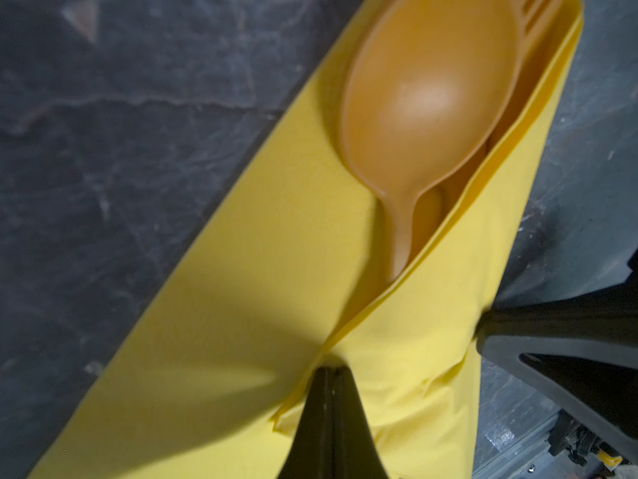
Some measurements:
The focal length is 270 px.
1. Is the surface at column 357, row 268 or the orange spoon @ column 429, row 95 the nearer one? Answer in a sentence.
Looking at the surface at column 357, row 268 and the orange spoon @ column 429, row 95, what sits nearer the lens is the orange spoon @ column 429, row 95.
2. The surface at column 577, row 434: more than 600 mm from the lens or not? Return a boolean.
false
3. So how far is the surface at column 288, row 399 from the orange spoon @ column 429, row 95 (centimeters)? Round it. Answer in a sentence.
A string stretched from the surface at column 288, row 399 to the orange spoon @ column 429, row 95 would measure 9 cm.
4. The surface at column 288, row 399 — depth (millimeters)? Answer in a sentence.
From where the picture was taken, the surface at column 288, row 399 is about 93 mm away.
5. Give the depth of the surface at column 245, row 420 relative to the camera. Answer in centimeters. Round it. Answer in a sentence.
The depth of the surface at column 245, row 420 is 9 cm.
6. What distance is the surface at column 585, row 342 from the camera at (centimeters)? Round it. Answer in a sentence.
The surface at column 585, row 342 sits 9 cm from the camera.
